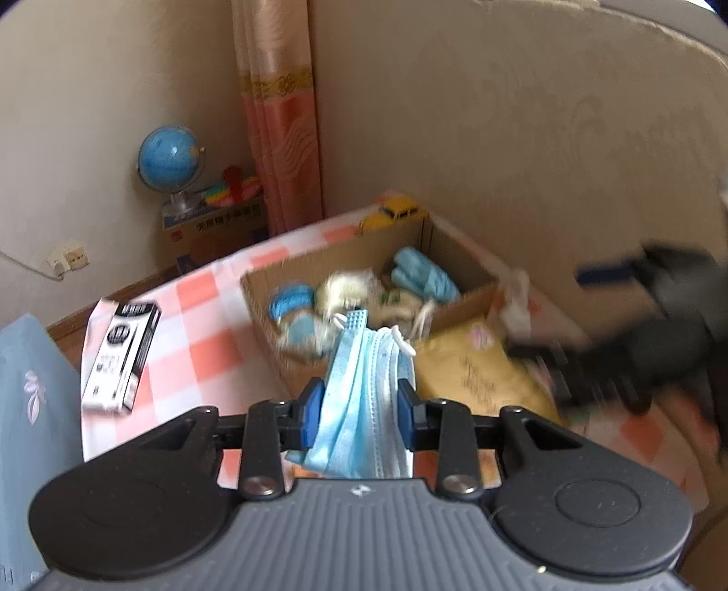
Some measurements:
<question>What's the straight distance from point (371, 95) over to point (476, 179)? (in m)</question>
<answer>Around 0.290 meters.</answer>
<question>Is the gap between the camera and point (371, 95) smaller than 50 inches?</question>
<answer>Yes</answer>
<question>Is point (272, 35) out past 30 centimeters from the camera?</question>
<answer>Yes</answer>
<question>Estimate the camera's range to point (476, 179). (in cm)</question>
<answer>Maybe 43.9 centimeters.</answer>
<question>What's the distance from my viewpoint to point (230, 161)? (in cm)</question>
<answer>Around 108.6 centimeters.</answer>
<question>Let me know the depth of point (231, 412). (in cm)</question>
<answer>The camera is 29.9 centimeters from point (231, 412).</answer>
